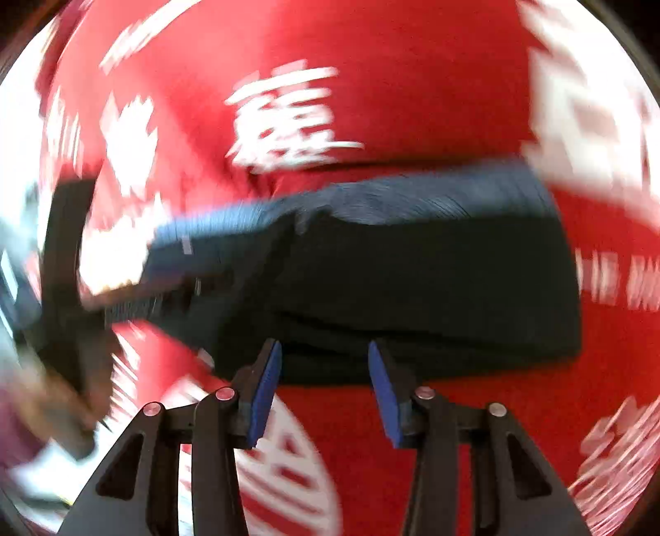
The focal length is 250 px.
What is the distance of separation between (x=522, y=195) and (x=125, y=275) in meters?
0.633

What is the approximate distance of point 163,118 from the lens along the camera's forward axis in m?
0.263

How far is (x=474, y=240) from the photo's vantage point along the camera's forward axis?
18.2 cm

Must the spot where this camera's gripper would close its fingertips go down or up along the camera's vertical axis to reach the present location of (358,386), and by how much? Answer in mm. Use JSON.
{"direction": "down", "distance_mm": 44}

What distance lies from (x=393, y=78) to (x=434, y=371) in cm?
25.1

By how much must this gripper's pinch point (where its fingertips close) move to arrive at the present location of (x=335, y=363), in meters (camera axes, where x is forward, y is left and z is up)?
(0.064, -0.007, -0.028)

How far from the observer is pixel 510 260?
0.164 meters

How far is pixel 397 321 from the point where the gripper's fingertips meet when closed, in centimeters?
7.6

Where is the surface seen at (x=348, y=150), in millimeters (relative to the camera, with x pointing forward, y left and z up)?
(250, -26, 142)

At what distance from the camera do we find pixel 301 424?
18.6 cm

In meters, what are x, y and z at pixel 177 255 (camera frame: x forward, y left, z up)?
(0.320, 0.210, 0.037)

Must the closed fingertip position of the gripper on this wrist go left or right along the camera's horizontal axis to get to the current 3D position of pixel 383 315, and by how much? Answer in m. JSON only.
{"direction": "right", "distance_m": 0.044}

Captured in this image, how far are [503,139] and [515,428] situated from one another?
245mm

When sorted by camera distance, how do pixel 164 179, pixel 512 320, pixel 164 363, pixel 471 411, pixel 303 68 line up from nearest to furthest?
pixel 471 411 → pixel 512 320 → pixel 303 68 → pixel 164 363 → pixel 164 179

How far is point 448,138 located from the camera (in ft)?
0.647

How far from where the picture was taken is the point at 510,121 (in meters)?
0.153

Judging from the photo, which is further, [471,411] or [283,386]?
[283,386]

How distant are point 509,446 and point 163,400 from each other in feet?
1.196

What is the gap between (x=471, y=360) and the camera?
155 millimetres

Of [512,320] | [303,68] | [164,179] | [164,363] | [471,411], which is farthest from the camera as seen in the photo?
[164,179]

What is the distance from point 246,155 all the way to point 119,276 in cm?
38.9

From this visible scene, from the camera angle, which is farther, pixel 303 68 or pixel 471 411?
pixel 303 68

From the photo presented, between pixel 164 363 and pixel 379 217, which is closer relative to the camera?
pixel 379 217

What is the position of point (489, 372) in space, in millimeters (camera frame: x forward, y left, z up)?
(147, -120, -66)

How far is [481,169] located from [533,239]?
87mm

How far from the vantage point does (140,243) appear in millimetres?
419

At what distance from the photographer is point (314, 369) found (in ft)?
0.645
